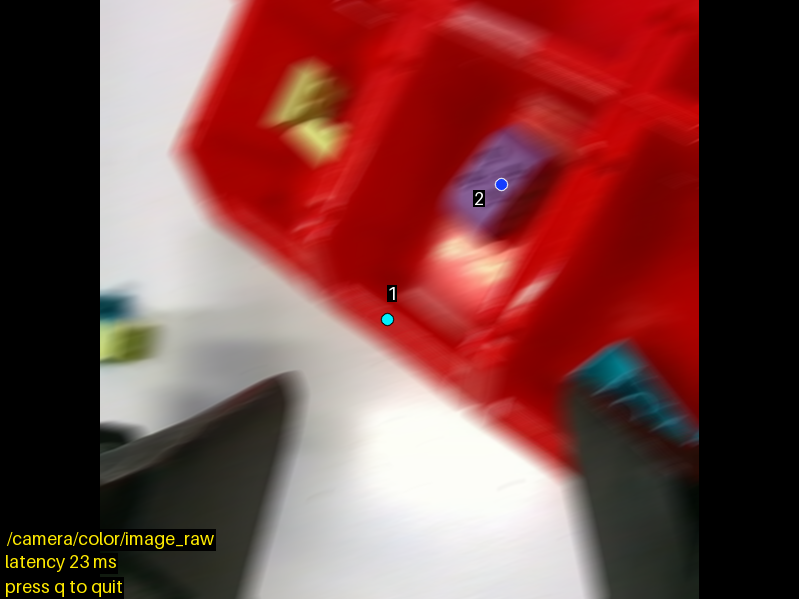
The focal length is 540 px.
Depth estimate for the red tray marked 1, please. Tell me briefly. The distance between the lens and the red tray marked 1 is 12.6 inches.
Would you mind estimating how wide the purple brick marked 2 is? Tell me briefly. The width of the purple brick marked 2 is 2.4 inches.
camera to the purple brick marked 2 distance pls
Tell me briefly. The depth of the purple brick marked 2 is 11.6 inches.
